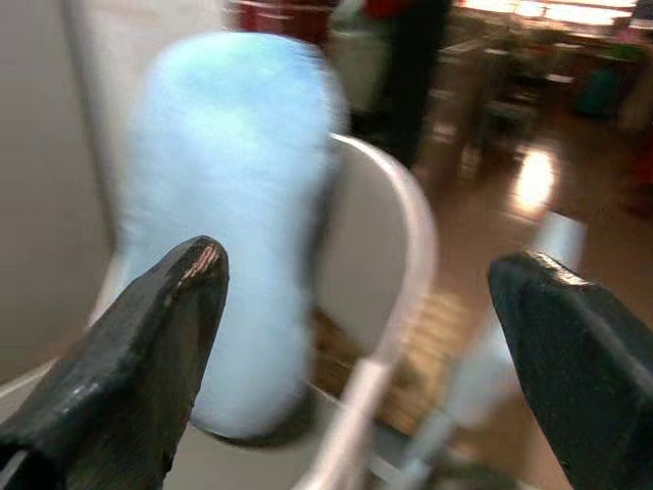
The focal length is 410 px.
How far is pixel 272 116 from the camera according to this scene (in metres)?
0.405

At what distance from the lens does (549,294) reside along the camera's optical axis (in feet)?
0.252

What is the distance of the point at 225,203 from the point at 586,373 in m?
0.383

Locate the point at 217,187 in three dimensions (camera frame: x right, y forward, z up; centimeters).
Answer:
(-10.9, 42.3, 5.3)

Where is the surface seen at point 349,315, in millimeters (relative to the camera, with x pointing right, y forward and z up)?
(25, 418, -79)

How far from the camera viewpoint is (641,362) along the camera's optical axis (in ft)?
0.195

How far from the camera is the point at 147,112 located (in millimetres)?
494

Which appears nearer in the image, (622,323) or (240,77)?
(622,323)

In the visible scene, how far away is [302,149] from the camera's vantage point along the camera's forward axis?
41.5cm

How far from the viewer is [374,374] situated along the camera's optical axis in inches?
16.48

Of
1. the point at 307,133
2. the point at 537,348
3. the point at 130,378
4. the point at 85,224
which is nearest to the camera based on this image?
the point at 130,378

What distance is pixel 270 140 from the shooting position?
15.90 inches

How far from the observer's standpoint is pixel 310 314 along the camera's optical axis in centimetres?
44.9

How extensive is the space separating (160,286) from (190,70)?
45.6 centimetres

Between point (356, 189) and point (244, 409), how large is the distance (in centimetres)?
27.0

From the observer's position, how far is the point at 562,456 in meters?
0.076

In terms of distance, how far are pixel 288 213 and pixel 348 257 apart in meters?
0.076

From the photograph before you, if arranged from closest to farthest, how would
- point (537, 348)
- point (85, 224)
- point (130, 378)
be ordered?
point (130, 378), point (537, 348), point (85, 224)

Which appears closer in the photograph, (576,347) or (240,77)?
(576,347)

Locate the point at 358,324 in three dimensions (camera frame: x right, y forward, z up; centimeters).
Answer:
(3.4, 41.3, -8.6)

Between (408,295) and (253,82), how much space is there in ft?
0.869

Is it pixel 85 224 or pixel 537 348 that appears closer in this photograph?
pixel 537 348

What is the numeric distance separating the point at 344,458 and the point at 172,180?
1.172ft
